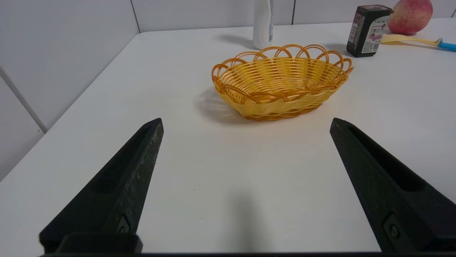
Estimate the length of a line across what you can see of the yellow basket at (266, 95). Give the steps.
Actual span ≈ 16.8 cm
Opposite edges: (217, 92), (351, 71)
Span in pixels = √((351 - 217)² + (92 - 71)²) = 136 px
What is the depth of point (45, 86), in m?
0.31
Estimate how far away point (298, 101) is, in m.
0.27
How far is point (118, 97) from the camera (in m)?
0.36
